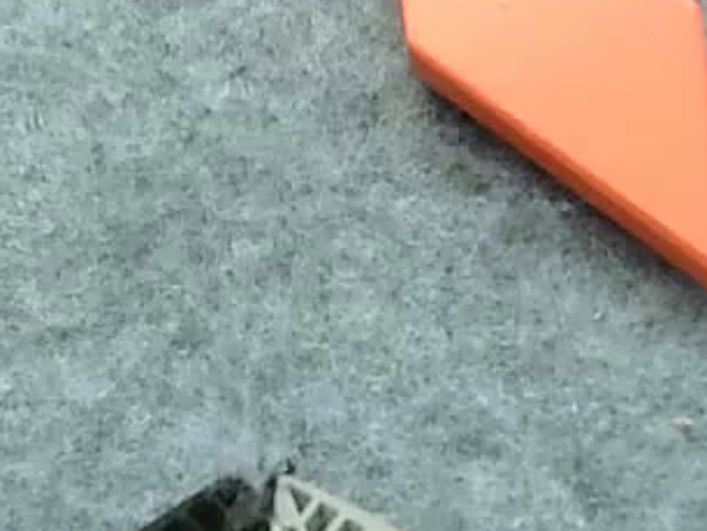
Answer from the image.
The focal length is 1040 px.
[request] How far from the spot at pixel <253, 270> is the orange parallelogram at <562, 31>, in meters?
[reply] The distance is about 0.049m.
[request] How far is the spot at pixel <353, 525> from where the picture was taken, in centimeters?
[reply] I'd estimate 11.2cm.
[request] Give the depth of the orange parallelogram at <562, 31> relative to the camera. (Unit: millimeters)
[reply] Estimated at 128mm.
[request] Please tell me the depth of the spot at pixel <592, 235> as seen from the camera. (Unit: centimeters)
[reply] 13.4cm.
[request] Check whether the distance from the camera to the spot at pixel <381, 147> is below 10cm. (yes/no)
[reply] no
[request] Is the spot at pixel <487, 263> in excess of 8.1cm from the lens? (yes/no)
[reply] yes
